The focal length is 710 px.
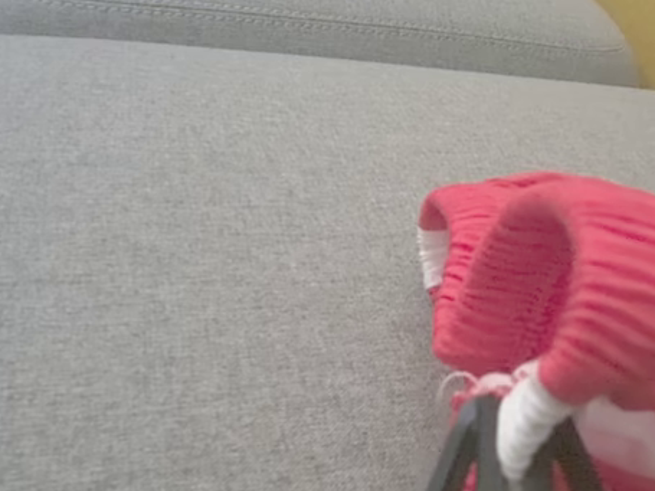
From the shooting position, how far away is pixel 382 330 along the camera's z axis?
207 mm

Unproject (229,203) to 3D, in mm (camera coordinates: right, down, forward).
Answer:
(-31, -13, 254)

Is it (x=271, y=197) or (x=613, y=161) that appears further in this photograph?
(x=613, y=161)

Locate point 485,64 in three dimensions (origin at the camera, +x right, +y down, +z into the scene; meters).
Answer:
(0.129, -0.148, 0.589)

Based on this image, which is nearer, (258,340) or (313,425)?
(313,425)

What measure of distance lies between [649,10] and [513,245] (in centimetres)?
68.0

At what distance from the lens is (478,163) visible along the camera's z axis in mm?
296

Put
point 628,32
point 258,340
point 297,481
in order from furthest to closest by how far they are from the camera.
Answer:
1. point 628,32
2. point 258,340
3. point 297,481

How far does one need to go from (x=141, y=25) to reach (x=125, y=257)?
0.34 m

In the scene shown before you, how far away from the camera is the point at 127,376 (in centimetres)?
19.0

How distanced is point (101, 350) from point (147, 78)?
0.17m

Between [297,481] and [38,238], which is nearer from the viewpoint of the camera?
[297,481]

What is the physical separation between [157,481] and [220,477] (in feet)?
0.04

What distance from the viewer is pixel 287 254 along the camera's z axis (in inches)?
9.17

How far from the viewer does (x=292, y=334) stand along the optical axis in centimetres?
20.4

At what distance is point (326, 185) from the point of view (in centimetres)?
26.9

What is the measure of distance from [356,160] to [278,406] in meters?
0.13

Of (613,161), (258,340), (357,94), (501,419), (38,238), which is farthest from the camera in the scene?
(357,94)

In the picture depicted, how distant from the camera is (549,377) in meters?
0.08

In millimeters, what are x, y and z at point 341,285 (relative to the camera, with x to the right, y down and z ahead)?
(5, 12, 222)

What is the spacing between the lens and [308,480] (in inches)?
6.56

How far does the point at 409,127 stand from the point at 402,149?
23 mm

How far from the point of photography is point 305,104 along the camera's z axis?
0.33m
